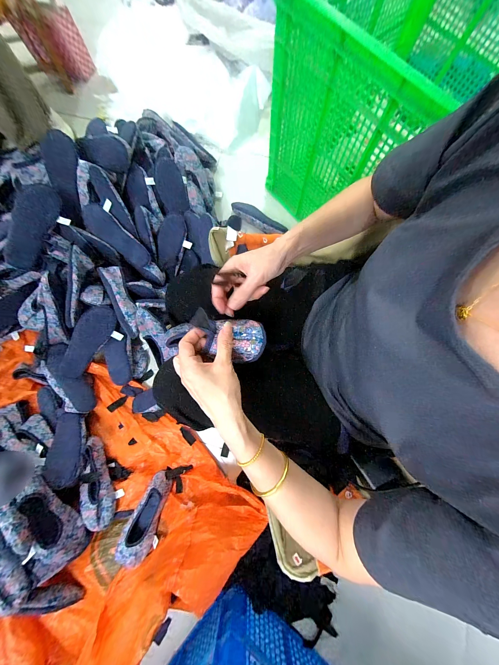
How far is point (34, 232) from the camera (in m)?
0.68
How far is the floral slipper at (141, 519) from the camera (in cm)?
67.7
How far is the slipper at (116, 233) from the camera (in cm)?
77.9
